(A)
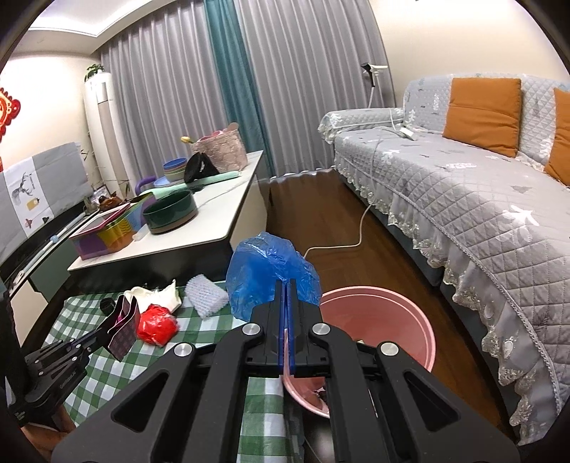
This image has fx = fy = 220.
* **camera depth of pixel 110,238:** 413 millimetres
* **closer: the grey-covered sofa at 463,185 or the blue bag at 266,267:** The blue bag
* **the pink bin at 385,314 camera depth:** 368 millimetres
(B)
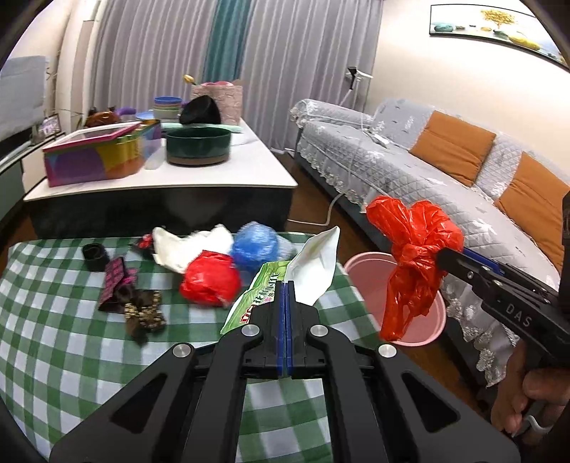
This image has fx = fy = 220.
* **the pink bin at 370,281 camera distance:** 508 millimetres
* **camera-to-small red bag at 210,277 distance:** 256 millimetres
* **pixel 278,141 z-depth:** 2128 millimetres
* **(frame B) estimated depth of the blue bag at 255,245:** 286 millimetres
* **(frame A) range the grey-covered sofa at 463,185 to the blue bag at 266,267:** 507 millimetres
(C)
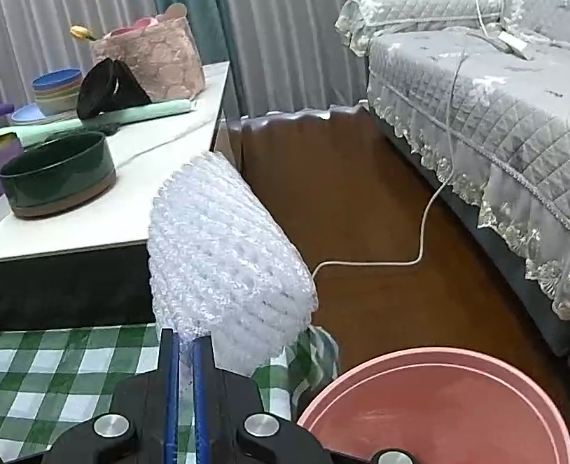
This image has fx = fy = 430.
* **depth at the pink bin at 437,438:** 420 millimetres
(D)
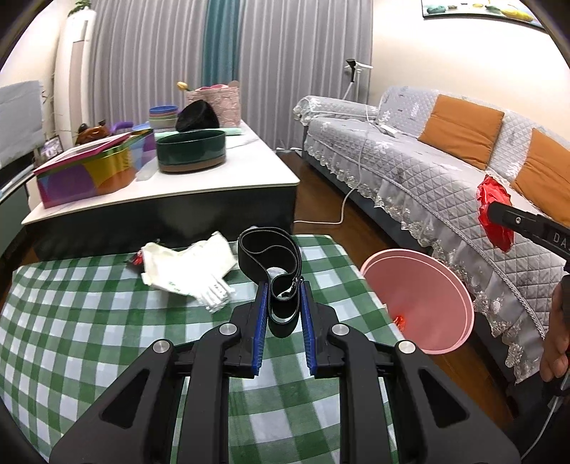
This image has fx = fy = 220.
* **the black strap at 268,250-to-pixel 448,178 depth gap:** 394 millimetres
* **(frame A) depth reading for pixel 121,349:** 169 millimetres
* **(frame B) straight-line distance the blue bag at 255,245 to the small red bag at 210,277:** 72 millimetres
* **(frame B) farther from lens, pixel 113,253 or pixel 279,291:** Pixel 113,253
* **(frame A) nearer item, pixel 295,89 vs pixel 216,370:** Pixel 216,370
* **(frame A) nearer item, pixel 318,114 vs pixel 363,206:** Pixel 363,206
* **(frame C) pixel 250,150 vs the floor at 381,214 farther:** Pixel 250,150
